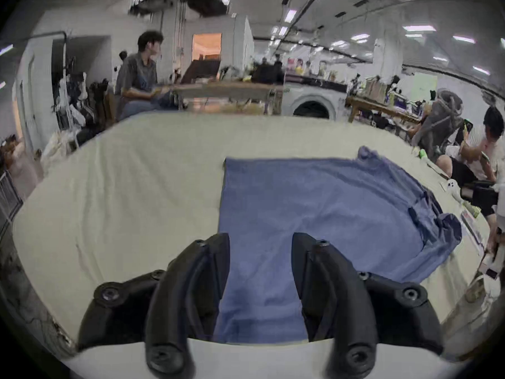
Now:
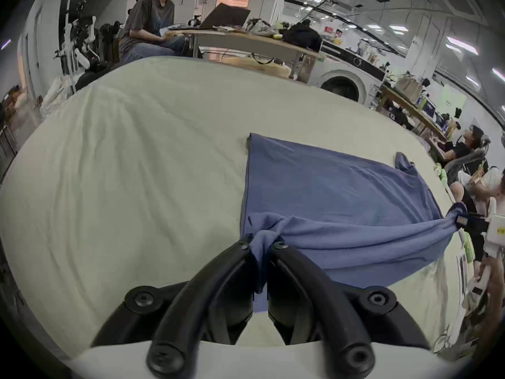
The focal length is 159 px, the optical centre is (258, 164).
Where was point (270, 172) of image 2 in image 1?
[243, 179]
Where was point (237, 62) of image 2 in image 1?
[217, 109]
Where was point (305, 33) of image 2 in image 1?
[270, 70]
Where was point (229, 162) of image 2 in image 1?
[214, 177]
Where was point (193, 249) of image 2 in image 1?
[192, 228]
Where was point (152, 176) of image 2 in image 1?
[162, 192]
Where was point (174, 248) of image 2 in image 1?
[180, 229]
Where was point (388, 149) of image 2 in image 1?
[351, 146]
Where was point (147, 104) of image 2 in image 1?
[150, 149]
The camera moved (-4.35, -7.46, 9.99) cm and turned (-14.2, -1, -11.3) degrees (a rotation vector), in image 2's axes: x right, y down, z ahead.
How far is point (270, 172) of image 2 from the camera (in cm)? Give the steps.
In image 1: (243, 179)
Lens distortion: small
Without the rotation = (243, 179) rotated by (14.2, 1, 11.3) degrees = (247, 137)
Disparity in y = 137 - 172 = -35 px
Pixels from centre = 137 - 164 = -27 px
Depth = (focal length × move down - pixels from centre × move ahead) / disparity = (159 × (-7.46) - (-27) × 9.99) / (-35) = (-1186.14 - (-269.73)) / (-35) = -916.41 / (-35) = 26.2 cm
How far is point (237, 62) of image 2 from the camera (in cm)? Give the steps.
In image 1: (217, 109)
Lens distortion: too large to triangulate
Depth by eye ≈ 127.2 cm
